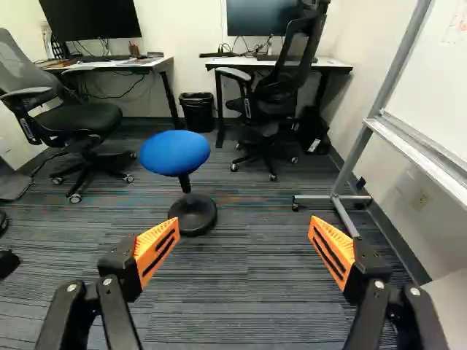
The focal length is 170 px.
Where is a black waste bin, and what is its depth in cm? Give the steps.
Location: (198, 111)
Edge pixels: (183, 112), (213, 111)
Span in pixels = sqrt((213 - 183)**2 + (112 - 111)**2) = 30 px
Real span ~ 34.5 cm
Distance from the camera = focal length * real span / span in pixels = 170 * 34.5 / 30 = 195.5 cm
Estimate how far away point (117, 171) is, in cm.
145.2
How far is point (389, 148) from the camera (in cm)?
109.2
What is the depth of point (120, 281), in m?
0.108
